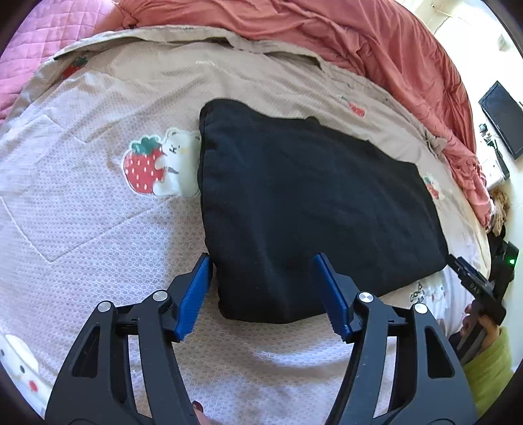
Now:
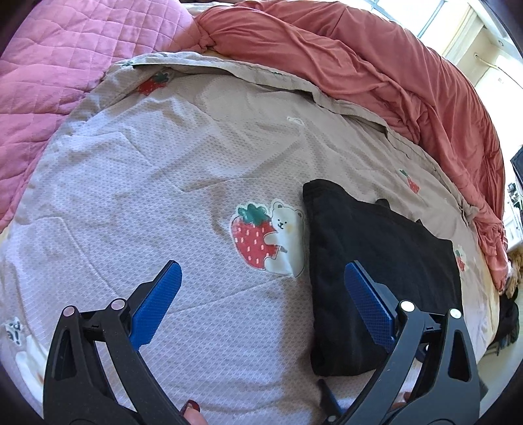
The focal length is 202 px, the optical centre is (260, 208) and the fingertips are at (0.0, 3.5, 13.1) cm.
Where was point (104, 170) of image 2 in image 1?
[30, 147]
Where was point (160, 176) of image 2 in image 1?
[69, 135]
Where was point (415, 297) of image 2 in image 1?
[368, 217]
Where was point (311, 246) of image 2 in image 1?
[200, 158]
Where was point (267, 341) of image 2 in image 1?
[156, 274]
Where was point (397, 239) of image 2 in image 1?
[331, 152]
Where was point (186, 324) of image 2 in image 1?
[78, 261]
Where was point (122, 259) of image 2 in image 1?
[37, 213]
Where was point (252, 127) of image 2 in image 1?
[157, 76]
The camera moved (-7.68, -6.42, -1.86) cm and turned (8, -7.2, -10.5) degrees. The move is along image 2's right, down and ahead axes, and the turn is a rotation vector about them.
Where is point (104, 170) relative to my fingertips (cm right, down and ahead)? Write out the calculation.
Match in image 1: (30, 147)
Lens distortion: too large to triangulate
Estimated depth ≈ 17.4 cm
Right of the camera ≈ -17.7 cm
Down from the camera ≈ -4.4 cm
Offset = (right, down, depth) - fingertips = (-17.7, -4.4, 17.4) - (0.0, 3.5, 13.1) = (-17.7, -7.9, 4.3) cm
Would closing now pinch that exact spot? no
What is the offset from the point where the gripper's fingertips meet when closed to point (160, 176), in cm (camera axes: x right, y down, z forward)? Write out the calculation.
Match in image 1: (69, 135)
Lens distortion: too large to triangulate
Estimated depth ≈ 19.9 cm
Right of the camera ≈ -10.9 cm
Down from the camera ≈ -3.6 cm
Offset = (right, down, depth) - fingertips = (-10.9, -3.6, 19.9) - (0.0, 3.5, 13.1) = (-10.9, -7.1, 6.8) cm
Would closing now pinch that exact spot? no
